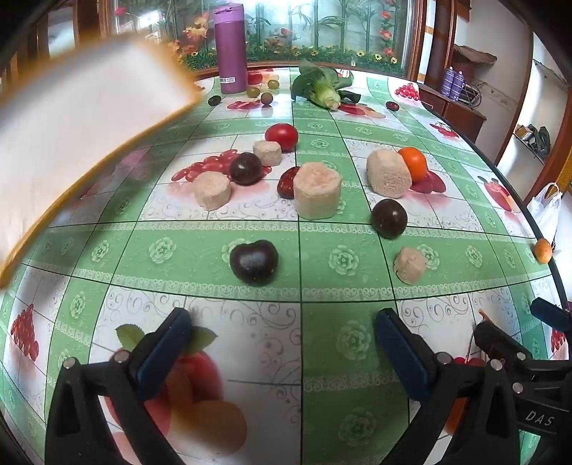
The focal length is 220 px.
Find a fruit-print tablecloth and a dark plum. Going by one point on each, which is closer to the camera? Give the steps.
Fruit-print tablecloth: at (322, 393), depth ≈ 8.8 cm
Dark plum: at (254, 263), depth ≈ 11.4 cm
Compare the depths: 8.8 < 11.4
Answer: fruit-print tablecloth
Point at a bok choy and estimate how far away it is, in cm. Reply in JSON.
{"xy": [322, 86], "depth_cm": 28.5}
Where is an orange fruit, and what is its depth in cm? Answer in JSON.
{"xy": [414, 164], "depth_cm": 16.6}
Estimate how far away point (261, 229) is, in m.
0.150
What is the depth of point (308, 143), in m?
0.224
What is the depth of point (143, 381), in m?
0.055
